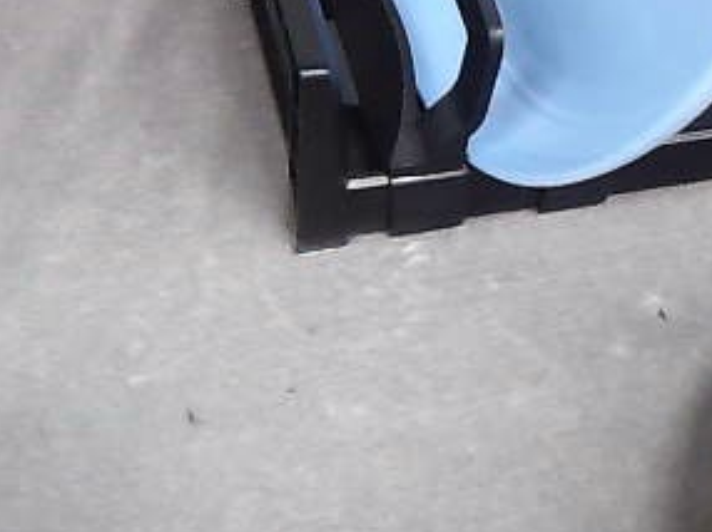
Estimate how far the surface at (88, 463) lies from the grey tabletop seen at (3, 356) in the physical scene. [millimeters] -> Straight line: 41 mm.
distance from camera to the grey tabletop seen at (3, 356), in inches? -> Approximately 13.1 in.
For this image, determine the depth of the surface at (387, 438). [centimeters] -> It's roughly 32.4 cm from the lens.
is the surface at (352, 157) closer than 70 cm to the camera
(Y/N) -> Y
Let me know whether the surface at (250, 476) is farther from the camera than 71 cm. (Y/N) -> N
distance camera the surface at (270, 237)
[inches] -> Somewhere near 14.1 in.
